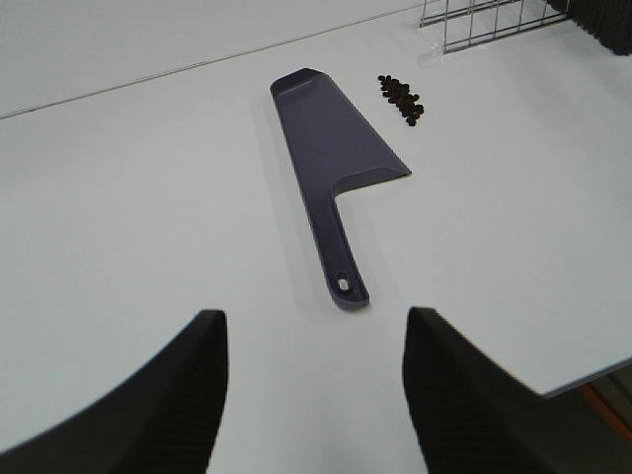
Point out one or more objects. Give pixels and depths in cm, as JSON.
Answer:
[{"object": "grey dustpan", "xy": [334, 170], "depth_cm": 51.9}]

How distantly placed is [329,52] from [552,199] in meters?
0.364

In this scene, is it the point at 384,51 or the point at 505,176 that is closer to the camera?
the point at 505,176

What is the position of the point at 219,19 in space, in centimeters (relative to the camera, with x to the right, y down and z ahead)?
(-15.0, -31.1, 77.7)

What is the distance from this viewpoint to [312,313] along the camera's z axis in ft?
1.363

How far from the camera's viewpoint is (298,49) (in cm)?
69.5

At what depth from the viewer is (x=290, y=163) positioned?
54.3cm

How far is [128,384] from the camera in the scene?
0.083 metres

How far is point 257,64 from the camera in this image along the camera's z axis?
2.238 ft

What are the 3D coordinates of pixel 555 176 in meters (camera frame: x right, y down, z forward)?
(0.239, -0.039, 0.487)

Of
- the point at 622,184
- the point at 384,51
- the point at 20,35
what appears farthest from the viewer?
the point at 20,35

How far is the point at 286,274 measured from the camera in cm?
44.5

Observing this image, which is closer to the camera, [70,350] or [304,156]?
[70,350]

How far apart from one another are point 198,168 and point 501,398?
0.506 m

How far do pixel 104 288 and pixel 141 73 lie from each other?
1.191 feet

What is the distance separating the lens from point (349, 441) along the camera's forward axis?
13.60 inches

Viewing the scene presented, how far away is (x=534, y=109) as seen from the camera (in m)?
0.557

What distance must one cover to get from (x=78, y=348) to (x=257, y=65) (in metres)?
0.432
